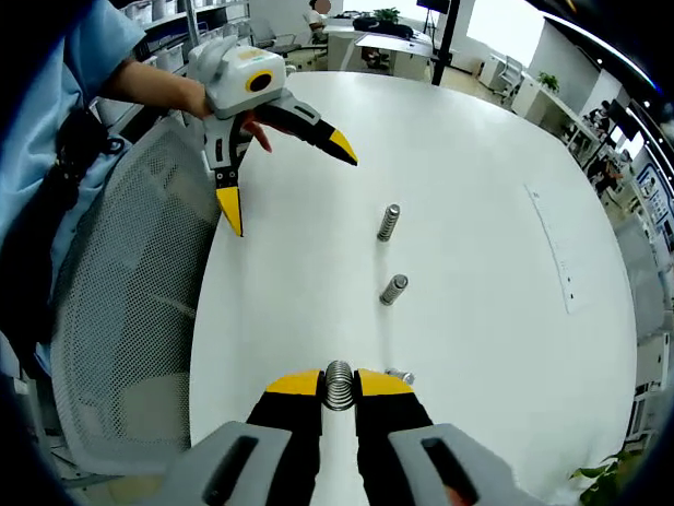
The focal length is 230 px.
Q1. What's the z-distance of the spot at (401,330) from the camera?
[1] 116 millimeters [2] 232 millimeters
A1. 2

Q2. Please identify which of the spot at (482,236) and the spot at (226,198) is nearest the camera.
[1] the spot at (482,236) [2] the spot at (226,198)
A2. 2

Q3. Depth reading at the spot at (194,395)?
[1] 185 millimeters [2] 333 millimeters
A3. 1

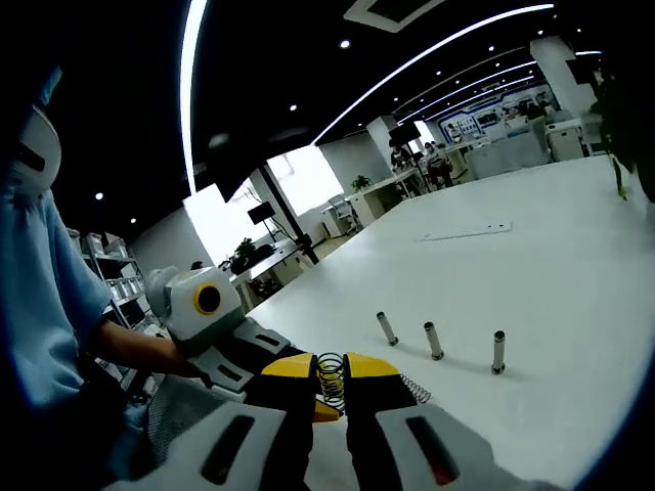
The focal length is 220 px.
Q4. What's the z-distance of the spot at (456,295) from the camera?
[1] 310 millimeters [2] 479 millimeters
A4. 1

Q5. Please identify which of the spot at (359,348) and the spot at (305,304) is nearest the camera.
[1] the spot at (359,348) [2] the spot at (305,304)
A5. 1

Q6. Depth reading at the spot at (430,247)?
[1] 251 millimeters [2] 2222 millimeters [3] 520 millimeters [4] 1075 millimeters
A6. 3

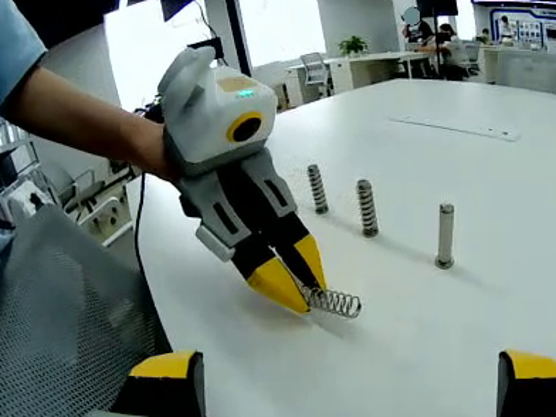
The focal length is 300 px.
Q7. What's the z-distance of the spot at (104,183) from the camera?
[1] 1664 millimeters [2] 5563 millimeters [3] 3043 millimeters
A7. 3

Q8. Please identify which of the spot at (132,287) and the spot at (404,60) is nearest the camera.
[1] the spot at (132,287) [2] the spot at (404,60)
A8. 1

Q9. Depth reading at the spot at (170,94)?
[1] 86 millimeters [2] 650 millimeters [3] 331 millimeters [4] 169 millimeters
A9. 4

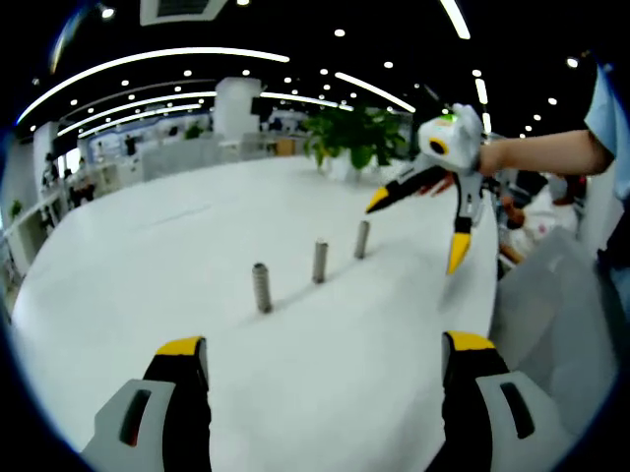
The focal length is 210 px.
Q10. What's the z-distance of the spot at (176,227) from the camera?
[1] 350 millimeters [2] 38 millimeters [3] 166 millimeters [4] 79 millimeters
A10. 1

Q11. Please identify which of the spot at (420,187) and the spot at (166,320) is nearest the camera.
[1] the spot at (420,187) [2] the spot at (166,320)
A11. 2

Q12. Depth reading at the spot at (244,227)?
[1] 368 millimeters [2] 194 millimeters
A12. 1

